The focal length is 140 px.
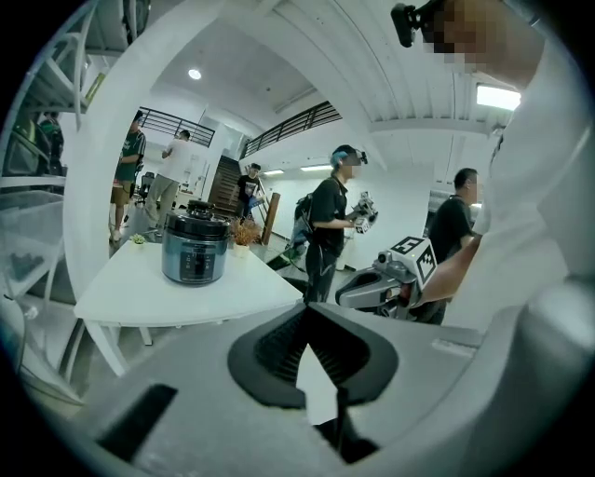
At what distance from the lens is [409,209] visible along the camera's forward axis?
2371 millimetres

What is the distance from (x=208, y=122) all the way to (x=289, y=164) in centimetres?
379.2

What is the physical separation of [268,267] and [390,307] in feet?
2.37

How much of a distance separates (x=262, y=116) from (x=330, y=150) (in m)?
3.94

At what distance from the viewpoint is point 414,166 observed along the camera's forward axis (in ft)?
7.40

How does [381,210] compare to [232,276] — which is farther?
[381,210]

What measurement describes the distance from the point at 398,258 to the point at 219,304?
509 mm

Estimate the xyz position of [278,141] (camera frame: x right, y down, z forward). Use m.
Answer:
(-0.519, -2.644, 3.348)

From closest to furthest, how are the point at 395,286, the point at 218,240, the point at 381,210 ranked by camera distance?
the point at 395,286 → the point at 218,240 → the point at 381,210

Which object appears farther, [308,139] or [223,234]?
[308,139]

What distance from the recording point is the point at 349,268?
3141 millimetres

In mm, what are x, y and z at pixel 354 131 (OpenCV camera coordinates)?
(897, -1705, 1819)

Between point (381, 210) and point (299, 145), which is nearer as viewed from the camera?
point (381, 210)

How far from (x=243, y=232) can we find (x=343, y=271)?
2.61 m

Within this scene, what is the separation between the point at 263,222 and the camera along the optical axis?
3502 millimetres

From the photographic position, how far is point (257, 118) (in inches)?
179.70

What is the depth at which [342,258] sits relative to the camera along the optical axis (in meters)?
2.92

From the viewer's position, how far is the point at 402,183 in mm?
2451

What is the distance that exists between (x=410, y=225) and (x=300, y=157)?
3.44 m

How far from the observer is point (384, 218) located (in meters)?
2.70

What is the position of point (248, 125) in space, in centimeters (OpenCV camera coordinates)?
(-206.8, -466.8, 470.4)

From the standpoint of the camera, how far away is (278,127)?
385.8cm

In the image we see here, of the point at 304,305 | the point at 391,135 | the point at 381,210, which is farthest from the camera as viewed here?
the point at 381,210
